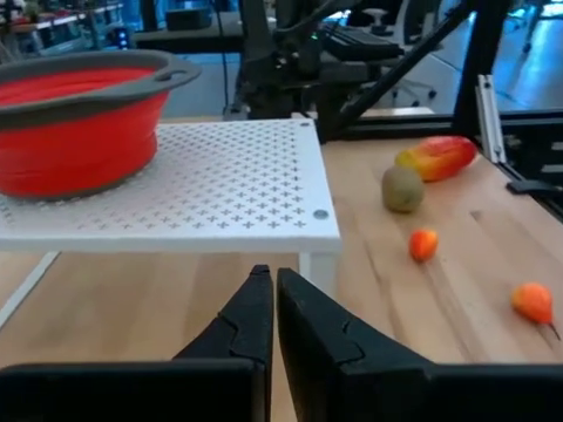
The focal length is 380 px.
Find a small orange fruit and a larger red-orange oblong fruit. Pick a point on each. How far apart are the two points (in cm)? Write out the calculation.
Small orange fruit: at (424, 239), depth: about 39.4 cm
Larger red-orange oblong fruit: at (439, 157), depth: about 52.5 cm
Offset in the image plane: about 13.7 cm
Depth offset = 52.5 - 39.4 = 13.1 cm
Distance = sqrt(offset in the image plane^2 + depth offset^2) = sqrt(13.7^2 + 13.1^2) = 19.0 cm
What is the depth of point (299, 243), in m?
0.221
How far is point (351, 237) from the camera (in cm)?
44.3
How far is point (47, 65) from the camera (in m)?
0.364
